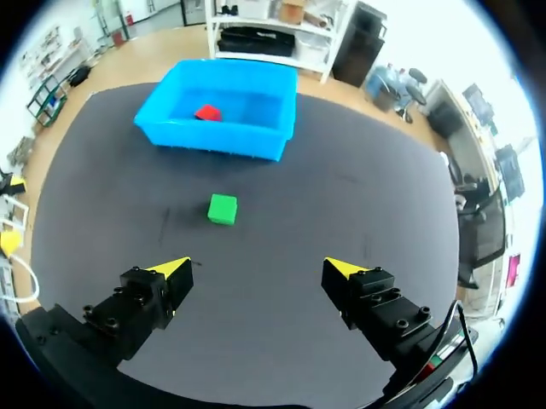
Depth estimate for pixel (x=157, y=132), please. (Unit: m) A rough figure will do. 0.22
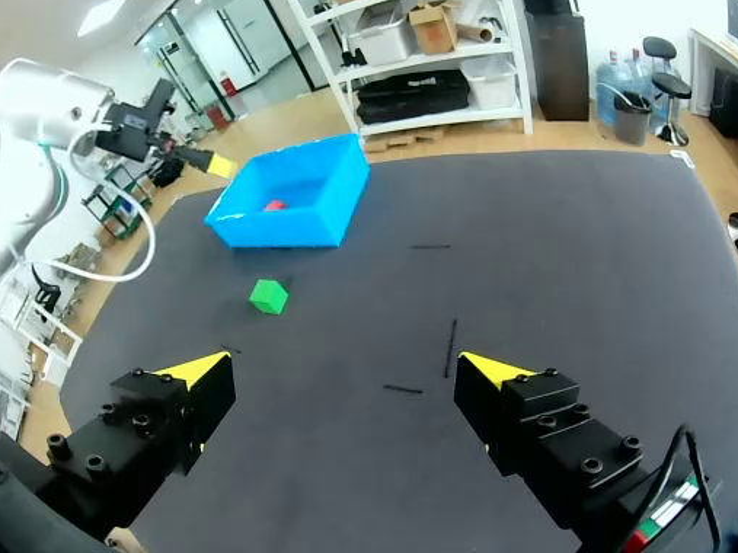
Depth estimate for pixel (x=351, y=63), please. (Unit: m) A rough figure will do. 1.55
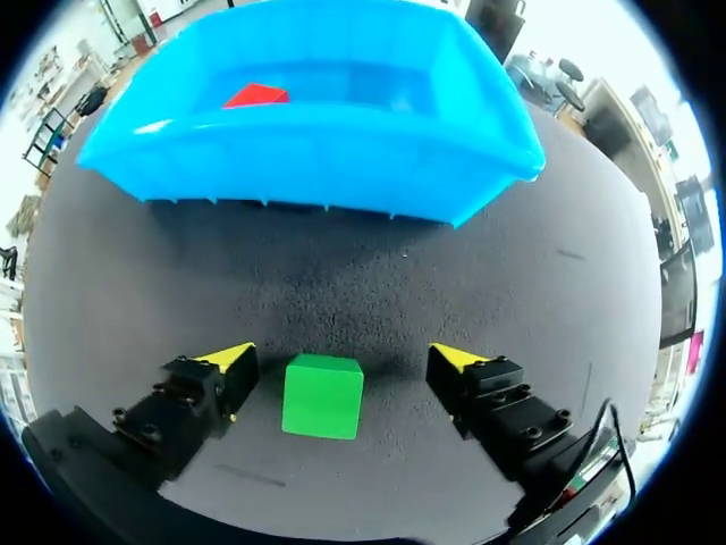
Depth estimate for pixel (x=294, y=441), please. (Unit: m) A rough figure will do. 0.10
